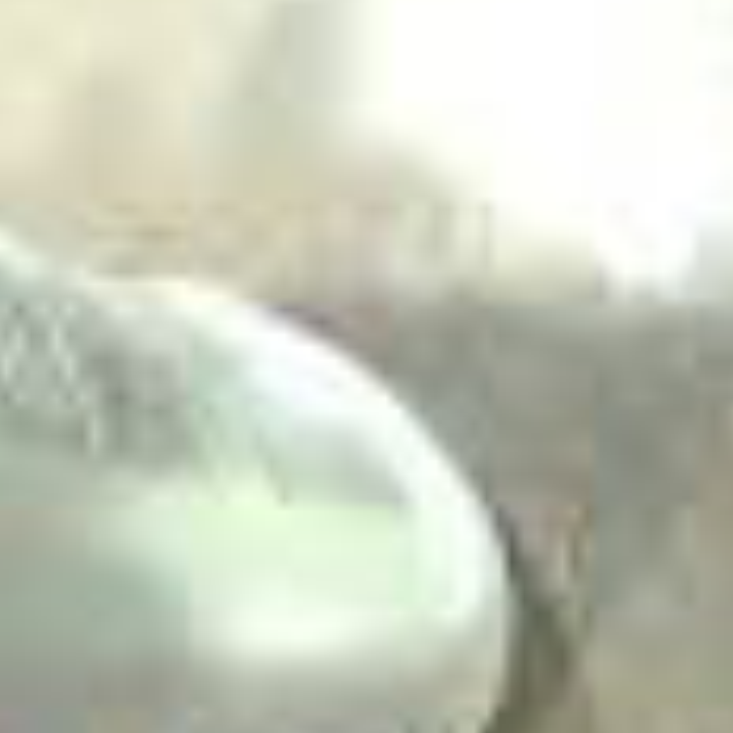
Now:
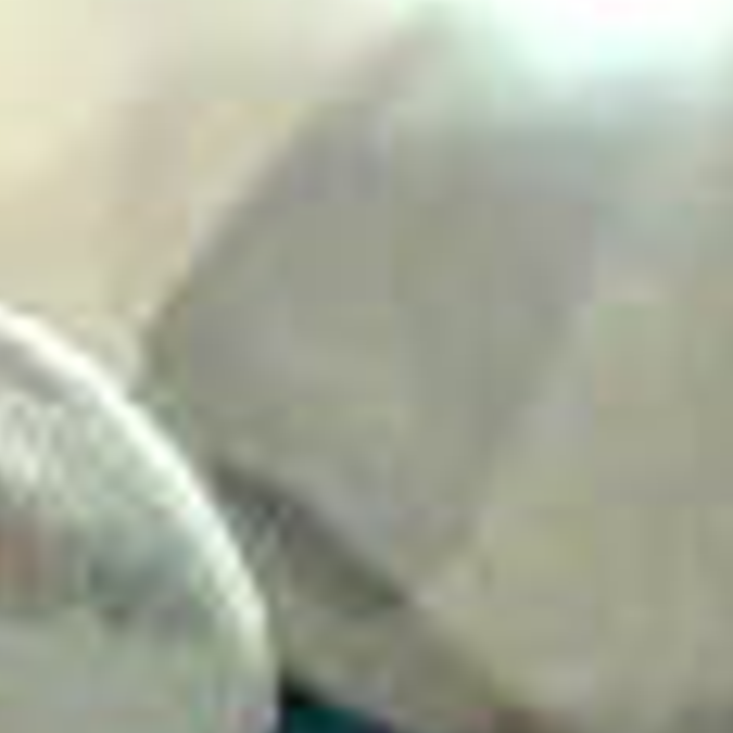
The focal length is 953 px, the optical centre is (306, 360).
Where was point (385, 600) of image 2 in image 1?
out of view
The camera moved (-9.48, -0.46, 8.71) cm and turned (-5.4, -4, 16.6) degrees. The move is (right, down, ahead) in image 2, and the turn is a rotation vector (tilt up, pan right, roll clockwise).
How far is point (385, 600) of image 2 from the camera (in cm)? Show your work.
In image 1: out of view, so can't triangulate
Depth ~ 14.5 cm
